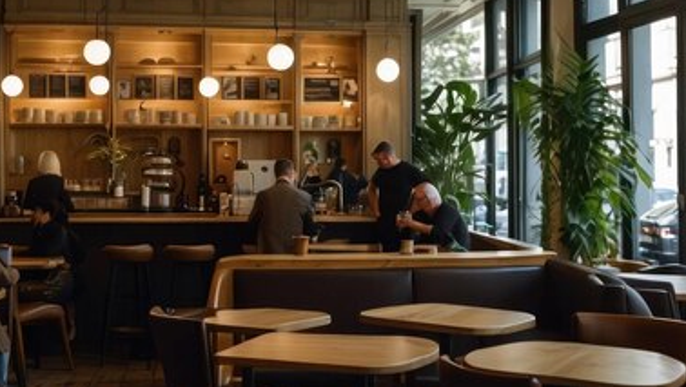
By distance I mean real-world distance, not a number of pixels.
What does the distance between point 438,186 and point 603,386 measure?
23.7 feet

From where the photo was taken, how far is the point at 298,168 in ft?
32.6

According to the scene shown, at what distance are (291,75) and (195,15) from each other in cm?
130

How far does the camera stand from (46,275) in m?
6.99

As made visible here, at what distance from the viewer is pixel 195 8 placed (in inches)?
372

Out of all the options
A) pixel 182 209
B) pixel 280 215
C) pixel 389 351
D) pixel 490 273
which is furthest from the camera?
pixel 182 209

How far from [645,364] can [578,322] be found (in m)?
0.61

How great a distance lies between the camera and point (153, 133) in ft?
32.2

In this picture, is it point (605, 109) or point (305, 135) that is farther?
point (305, 135)

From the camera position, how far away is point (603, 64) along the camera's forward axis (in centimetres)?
828

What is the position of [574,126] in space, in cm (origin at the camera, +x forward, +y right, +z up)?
(752, 186, 54)

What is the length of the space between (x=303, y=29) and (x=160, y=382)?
4549 millimetres

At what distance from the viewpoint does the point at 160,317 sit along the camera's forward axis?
3.51 metres

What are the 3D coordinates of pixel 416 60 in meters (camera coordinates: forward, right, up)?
(11.11, 0.88, 1.60)

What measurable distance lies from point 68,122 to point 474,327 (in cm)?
672

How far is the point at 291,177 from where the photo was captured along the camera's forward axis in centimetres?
714

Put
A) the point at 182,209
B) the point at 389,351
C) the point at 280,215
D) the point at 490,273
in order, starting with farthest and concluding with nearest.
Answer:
1. the point at 182,209
2. the point at 280,215
3. the point at 490,273
4. the point at 389,351

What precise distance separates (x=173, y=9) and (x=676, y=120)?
5032mm

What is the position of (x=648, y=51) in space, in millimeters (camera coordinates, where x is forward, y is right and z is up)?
(7668, 2489, 1159)

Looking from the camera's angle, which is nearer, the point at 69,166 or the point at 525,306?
the point at 525,306

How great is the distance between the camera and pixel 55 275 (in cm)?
675

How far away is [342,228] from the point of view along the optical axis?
8.47m

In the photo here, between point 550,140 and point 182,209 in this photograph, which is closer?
point 550,140
